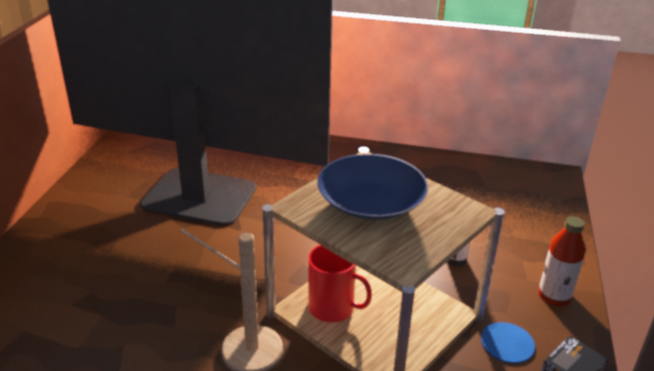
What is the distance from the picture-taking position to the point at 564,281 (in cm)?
120.9

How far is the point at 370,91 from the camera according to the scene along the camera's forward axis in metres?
1.649

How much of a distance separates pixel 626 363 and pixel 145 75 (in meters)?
1.729

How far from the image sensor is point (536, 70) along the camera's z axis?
5.026ft

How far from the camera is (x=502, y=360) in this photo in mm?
1132

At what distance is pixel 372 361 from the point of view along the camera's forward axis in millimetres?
1109

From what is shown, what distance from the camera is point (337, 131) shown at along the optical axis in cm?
173.1

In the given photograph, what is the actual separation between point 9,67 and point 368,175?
0.750 m

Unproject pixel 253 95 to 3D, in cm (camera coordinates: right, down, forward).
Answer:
(-14.2, -17.5, 131.3)

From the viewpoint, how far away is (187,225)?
1.413 m

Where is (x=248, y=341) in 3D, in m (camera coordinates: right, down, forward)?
(-0.127, 0.254, 1.104)

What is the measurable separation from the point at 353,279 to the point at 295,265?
20.0 centimetres

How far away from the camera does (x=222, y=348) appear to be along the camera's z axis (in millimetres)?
1123

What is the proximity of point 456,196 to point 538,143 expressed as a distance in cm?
60.7

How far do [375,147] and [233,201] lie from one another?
1.357 feet

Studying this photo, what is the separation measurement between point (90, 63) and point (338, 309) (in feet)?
2.360

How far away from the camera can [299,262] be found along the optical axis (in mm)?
1326

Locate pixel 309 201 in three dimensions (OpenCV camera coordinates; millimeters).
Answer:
(-29, 26, 1091)
